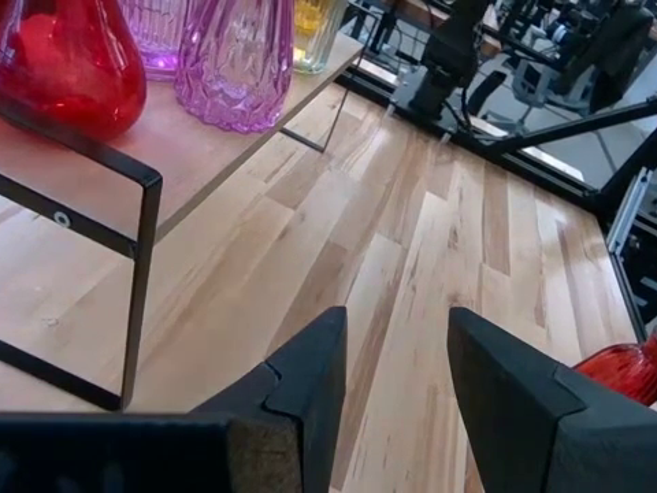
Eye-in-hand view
**Check whether the surface at (531, 373) lies at a greater depth than the surface at (519, 52). Write 1 for yes and 0 for no.**
0

**Under 17 cm from the camera, the surface at (611, 354)? Write 1 for yes and 0 for no.**
0

**Along the optical axis, what's the offset from the surface at (579, 396) to the surface at (110, 129)?**
17.0 cm.

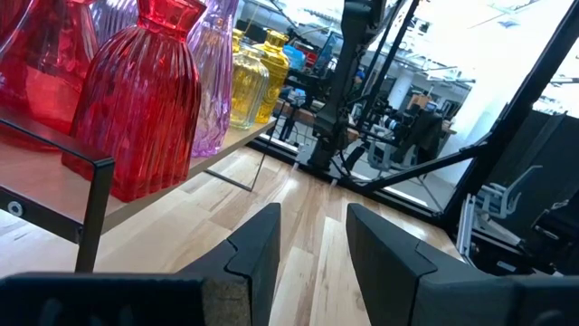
**Check whether the surface at (343, 252) lies at a greater depth than the surface at (480, 30). Write 1 for yes and 0 for no.**
0

**Under 100 cm from the camera, the surface at (467, 195)? Write 1 for yes and 0 for no.**
1

**Along the optical axis, what's the offset from the surface at (115, 52) to the surface at (507, 181)?**
346.6 cm.

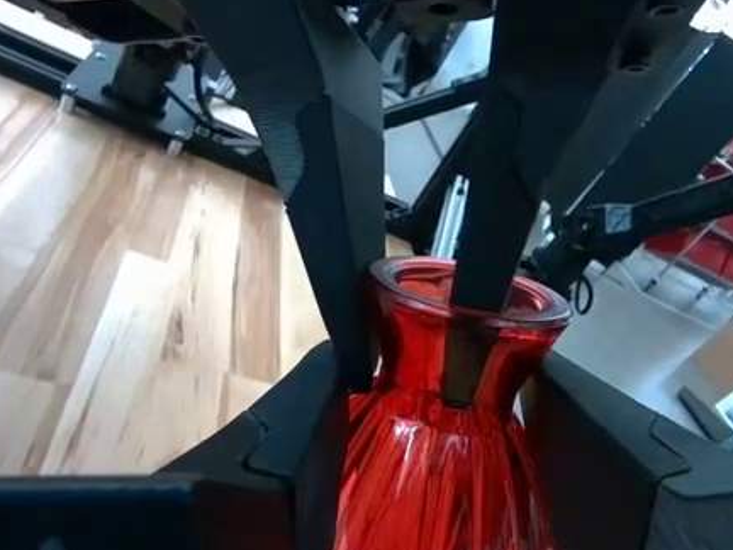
**Check whether the surface at (316, 275) lies at a greater depth than the surface at (720, 72). Write 1 for yes and 0 for no.**
0

**Under 26 cm from the camera, the surface at (39, 231)? Write 1 for yes and 0 for no.**
0

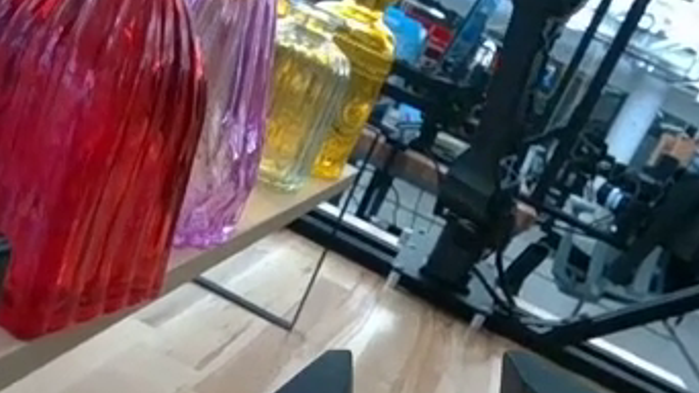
**Check whether the surface at (481, 285) lies at a greater depth than the surface at (172, 111). Write 1 for yes and 0 for no.**
1

**Under 22 cm from the camera, the surface at (323, 66)? Write 1 for yes and 0 for no.**
0

